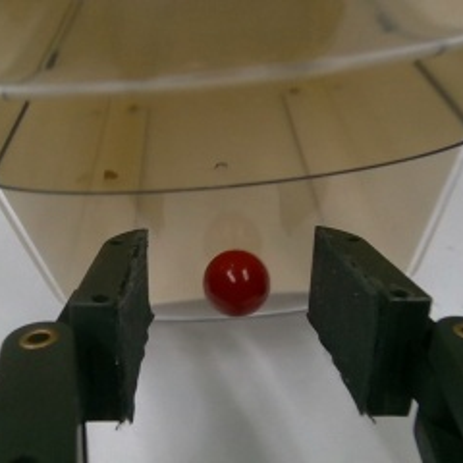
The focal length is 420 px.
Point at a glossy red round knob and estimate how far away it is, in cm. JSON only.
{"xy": [234, 280], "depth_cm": 9.8}
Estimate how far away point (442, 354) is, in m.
0.065
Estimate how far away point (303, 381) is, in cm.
14.5
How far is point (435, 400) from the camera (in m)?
0.068
